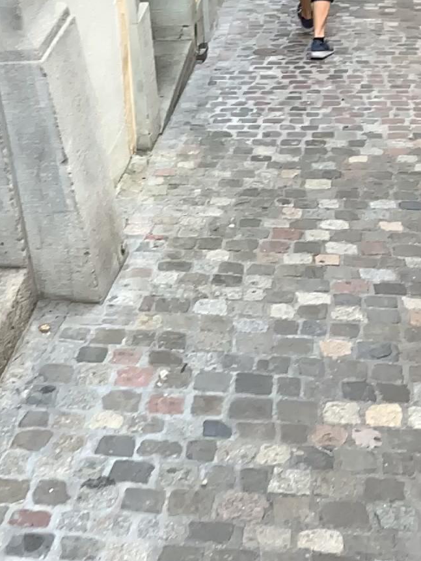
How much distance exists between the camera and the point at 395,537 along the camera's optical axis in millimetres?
2202

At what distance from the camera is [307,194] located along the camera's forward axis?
3933mm

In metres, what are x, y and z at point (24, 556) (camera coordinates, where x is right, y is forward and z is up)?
(-0.39, 2.17, -0.58)

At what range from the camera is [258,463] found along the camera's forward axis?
2.43 meters

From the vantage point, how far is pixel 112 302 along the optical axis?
312 centimetres

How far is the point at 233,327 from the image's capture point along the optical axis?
2.99 meters

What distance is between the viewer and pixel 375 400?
2.66 metres

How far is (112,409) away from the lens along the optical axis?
2628 mm

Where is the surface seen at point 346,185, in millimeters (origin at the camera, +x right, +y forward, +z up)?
(518, 4021, 365)

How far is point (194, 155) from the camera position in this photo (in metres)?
4.36

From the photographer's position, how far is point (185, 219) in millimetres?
3730
